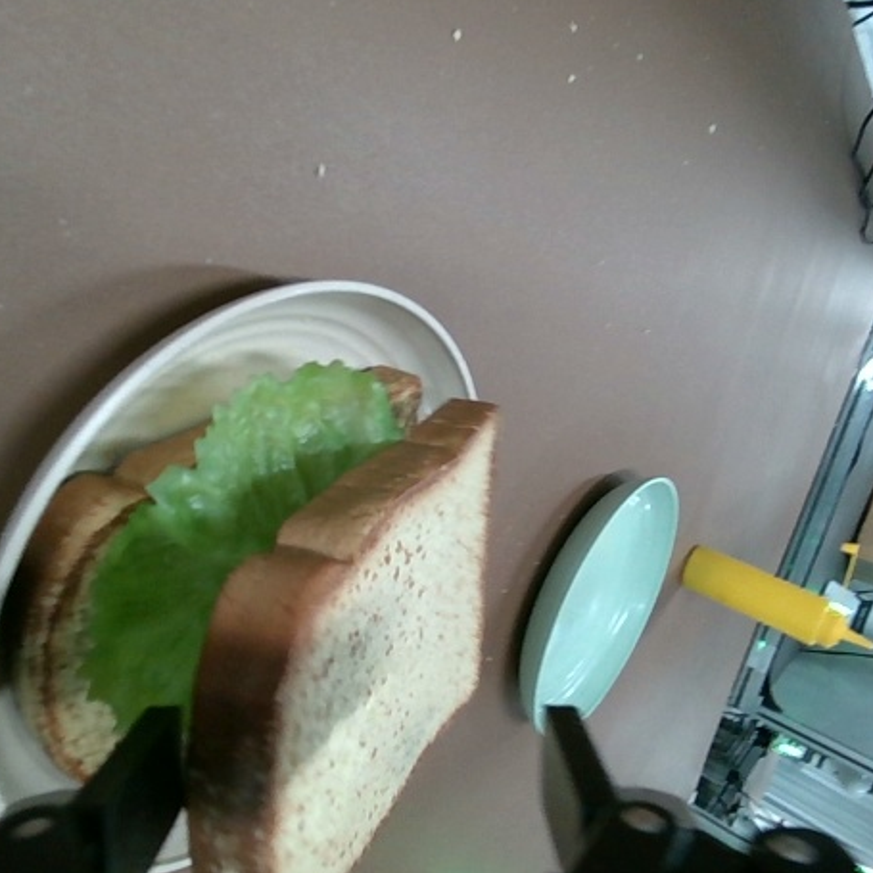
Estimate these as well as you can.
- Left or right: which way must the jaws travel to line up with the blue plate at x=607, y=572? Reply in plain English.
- Relative to the end effector, the blue plate at x=607, y=572 falls on the right.
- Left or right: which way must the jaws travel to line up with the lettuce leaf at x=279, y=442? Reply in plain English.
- Relative to the end effector, the lettuce leaf at x=279, y=442 falls on the left.
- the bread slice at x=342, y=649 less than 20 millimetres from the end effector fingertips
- no
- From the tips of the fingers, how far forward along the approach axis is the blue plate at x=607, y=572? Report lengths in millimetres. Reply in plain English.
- Looking down the gripper's axis, the fingertips are behind the blue plate at x=607, y=572 by 388 millimetres.
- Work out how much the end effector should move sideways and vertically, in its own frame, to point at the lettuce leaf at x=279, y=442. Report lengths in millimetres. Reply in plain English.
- The sideways and vertical offset from the gripper's axis to the lettuce leaf at x=279, y=442 is 25 millimetres left and 62 millimetres up.
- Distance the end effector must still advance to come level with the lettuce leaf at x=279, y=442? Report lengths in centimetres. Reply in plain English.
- To be level with the lettuce leaf at x=279, y=442, the gripper must still advance 4 centimetres.
